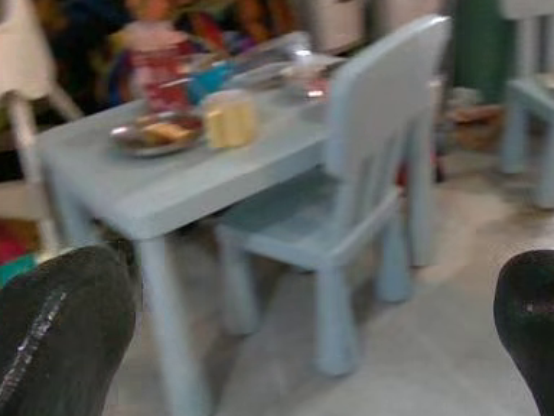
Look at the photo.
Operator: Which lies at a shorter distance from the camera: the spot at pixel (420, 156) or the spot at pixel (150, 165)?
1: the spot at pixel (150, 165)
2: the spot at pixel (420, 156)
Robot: 1: the spot at pixel (150, 165)
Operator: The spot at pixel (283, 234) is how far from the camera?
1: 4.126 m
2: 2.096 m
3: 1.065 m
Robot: 3: 1.065 m
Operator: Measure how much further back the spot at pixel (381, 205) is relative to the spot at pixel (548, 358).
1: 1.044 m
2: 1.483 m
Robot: 1: 1.044 m
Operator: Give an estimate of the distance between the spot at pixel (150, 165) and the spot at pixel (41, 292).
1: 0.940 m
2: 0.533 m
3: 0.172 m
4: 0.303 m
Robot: 1: 0.940 m
